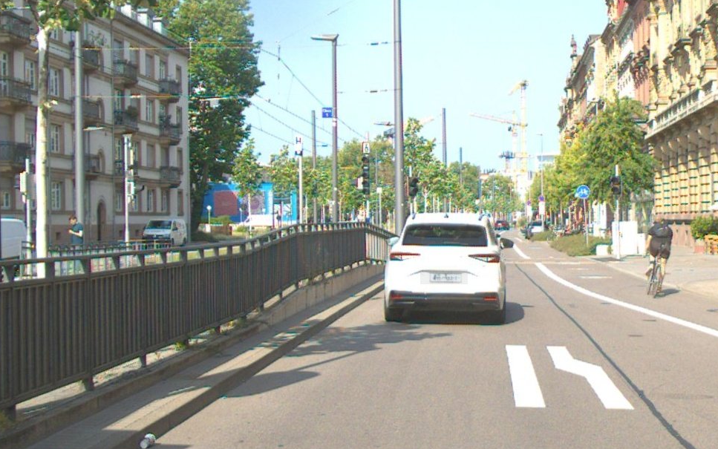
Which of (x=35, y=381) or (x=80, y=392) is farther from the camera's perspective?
(x=80, y=392)

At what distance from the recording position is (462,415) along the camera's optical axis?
368 inches

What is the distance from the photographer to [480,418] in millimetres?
9310

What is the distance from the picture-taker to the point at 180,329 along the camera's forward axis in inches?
458

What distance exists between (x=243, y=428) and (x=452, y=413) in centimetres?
170

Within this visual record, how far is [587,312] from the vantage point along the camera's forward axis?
786 inches

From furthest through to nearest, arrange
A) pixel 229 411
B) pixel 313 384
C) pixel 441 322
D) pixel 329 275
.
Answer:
pixel 329 275 > pixel 441 322 > pixel 313 384 > pixel 229 411

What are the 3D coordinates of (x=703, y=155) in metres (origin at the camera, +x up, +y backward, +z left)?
(3.16, -56.11, -16.47)

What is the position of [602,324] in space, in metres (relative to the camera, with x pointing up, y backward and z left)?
(-1.44, -17.73, -3.65)

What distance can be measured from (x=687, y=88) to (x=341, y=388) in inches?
2159

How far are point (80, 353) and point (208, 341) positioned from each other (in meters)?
3.86

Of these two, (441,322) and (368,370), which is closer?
(368,370)

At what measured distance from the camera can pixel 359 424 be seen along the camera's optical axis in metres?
9.03

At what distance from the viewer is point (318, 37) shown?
24722mm

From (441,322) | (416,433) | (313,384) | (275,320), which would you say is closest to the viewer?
(416,433)

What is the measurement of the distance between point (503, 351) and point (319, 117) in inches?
448

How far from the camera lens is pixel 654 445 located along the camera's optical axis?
8.17 meters

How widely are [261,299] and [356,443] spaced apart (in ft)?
24.7

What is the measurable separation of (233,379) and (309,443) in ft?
8.69

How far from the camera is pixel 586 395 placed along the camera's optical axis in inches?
415

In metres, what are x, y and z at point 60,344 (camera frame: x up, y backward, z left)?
(-0.78, -8.45, 2.02)

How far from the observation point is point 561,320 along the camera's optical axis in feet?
60.7
